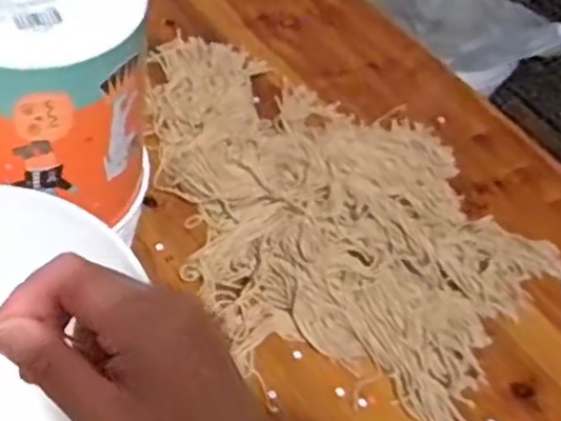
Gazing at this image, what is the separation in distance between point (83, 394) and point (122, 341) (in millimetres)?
25

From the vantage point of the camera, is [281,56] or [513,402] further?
[281,56]

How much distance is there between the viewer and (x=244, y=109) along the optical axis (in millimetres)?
629

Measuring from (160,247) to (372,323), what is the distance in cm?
15.1

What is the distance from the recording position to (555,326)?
58.9 cm

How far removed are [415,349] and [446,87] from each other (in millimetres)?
294

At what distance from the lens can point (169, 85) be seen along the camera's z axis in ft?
2.064

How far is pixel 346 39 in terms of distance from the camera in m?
0.741

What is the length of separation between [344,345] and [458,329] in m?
0.081

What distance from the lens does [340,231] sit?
0.547m

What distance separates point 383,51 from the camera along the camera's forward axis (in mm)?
742

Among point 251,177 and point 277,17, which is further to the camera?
point 277,17

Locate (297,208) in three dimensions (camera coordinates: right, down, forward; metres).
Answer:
(0.008, -0.001, 0.544)

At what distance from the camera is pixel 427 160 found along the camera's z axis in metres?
0.636

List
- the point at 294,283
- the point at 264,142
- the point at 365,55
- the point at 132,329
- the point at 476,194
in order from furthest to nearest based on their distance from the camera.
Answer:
the point at 365,55 > the point at 476,194 > the point at 264,142 > the point at 294,283 > the point at 132,329

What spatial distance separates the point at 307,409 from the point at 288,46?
36.2 cm

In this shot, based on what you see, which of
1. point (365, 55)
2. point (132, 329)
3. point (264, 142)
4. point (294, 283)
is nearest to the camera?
point (132, 329)

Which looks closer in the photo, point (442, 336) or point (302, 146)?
point (442, 336)

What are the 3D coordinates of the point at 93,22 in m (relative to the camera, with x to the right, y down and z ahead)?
(-0.097, -0.099, 0.376)

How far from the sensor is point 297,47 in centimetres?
72.2

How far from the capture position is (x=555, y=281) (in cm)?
61.4

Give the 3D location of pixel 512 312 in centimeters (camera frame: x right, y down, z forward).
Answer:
(15.0, 7.1, 58.0)

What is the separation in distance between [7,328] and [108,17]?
7.30 inches
